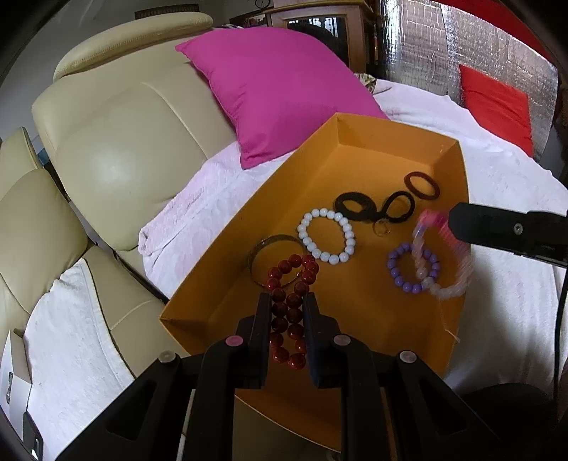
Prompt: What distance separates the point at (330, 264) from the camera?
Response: 20.1 cm

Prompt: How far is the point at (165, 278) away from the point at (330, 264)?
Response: 21.9 cm

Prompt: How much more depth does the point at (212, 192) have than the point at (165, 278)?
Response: 5.0 cm

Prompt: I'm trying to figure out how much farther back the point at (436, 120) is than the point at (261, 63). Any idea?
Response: 14.2 cm

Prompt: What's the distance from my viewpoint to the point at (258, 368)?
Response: 6.7 cm

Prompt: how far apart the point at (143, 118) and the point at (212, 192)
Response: 19.8 cm

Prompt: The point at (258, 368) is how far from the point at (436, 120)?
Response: 70.3 cm

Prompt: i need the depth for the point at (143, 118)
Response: 27.6 cm

